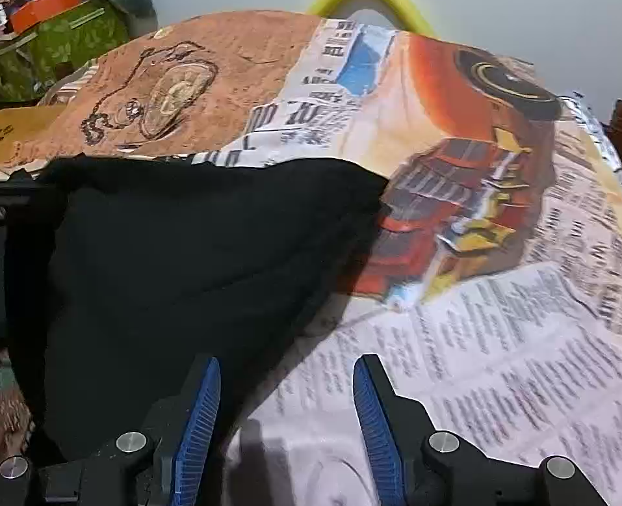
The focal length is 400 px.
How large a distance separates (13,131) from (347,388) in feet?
2.70

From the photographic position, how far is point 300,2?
116.9 centimetres

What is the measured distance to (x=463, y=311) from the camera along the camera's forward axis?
0.606 feet

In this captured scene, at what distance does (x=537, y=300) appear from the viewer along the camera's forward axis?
185 mm

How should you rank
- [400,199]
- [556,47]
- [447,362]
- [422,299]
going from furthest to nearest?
1. [556,47]
2. [400,199]
3. [422,299]
4. [447,362]

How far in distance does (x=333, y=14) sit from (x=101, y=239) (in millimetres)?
1270

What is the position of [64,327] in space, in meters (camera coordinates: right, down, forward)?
(-0.108, 0.032, 0.151)

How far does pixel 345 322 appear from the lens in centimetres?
19.0

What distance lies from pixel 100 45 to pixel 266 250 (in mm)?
1577

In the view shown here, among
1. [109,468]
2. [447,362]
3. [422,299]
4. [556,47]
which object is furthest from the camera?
[556,47]

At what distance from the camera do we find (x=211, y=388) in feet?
0.33

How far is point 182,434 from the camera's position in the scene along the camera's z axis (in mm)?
76

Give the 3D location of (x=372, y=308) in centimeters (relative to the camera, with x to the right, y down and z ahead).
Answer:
(3.0, 2.7, 19.5)

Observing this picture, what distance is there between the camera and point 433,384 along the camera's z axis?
0.537 ft

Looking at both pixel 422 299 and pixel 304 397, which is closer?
pixel 304 397

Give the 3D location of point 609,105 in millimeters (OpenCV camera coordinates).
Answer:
(1012, -502, 1010)

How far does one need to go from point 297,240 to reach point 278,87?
0.34m

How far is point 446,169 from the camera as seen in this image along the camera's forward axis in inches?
11.90

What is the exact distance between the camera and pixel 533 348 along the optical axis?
165 mm

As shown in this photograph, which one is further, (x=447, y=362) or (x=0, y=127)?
(x=0, y=127)

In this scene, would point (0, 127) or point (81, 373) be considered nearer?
point (81, 373)

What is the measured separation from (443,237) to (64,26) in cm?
152.2

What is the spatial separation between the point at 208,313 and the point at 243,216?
48 mm
